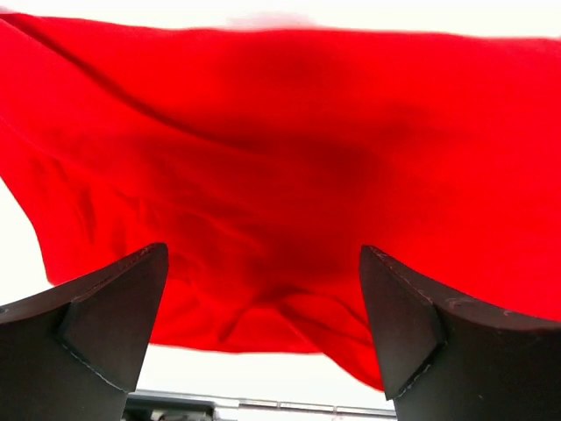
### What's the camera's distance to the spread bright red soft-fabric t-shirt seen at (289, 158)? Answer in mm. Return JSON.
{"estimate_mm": 169}

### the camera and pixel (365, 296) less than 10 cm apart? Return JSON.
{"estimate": false}

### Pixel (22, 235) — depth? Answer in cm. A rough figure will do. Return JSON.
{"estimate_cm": 21}

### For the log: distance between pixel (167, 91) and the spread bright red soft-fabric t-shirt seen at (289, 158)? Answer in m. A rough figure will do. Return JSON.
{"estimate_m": 0.06}

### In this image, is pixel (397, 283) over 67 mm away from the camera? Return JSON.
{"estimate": true}

